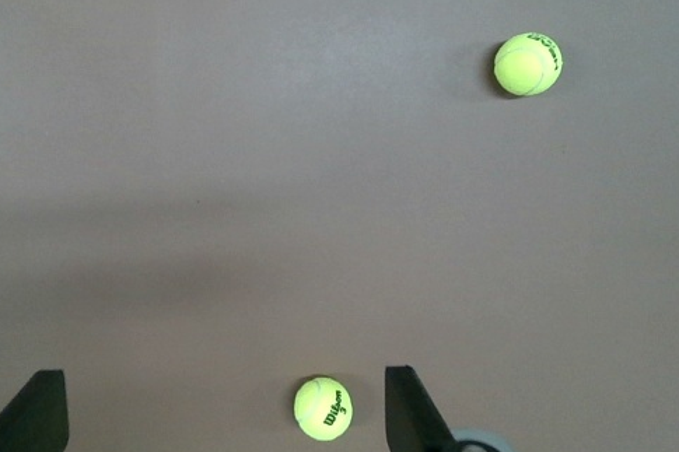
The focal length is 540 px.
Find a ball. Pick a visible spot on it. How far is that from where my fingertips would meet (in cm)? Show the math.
Where the fingertips would meet: pixel (226, 375), depth ~ 16.4 cm
Ball: pixel (528, 58), depth ~ 55.6 cm
Ahead = object depth - fingertip depth = 55.6 - 16.4 = 39.2 cm
Right of the fingertips ~ 28.5 cm
Down from the fingertips ~ -18.4 cm
Distance = sqrt(ahead**2 + right**2 + down**2) = sqrt(39.2**2 + 28.5**2 + (-18.4)**2) = 51.8 cm
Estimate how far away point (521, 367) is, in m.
0.662
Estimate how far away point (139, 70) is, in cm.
62.3
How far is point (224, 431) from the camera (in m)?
0.680
